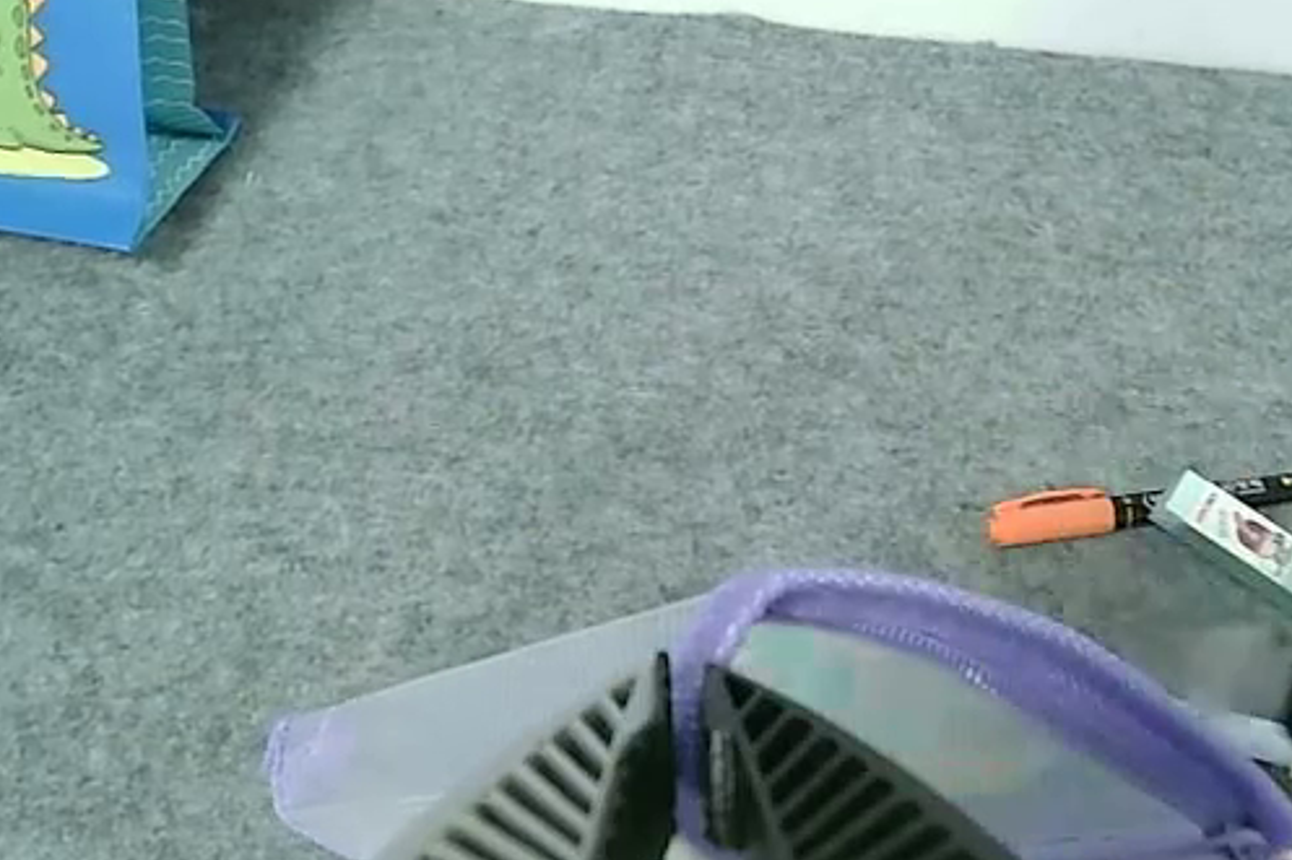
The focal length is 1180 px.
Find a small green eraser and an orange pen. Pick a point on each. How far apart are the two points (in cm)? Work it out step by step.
Small green eraser: at (1197, 513), depth ≈ 30.7 cm
Orange pen: at (1059, 513), depth ≈ 30.6 cm
Difference across the image ≈ 3.5 cm
Depth difference = 30.7 − 30.6 = 0.1 cm
Total distance = √(difference across the image² + depth difference²) = √(3.5² + 0.1²) = 3.5 cm
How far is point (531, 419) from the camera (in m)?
0.320
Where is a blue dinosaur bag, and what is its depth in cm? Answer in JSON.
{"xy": [76, 136], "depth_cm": 31.4}
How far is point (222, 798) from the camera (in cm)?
28.0
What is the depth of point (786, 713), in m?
0.125
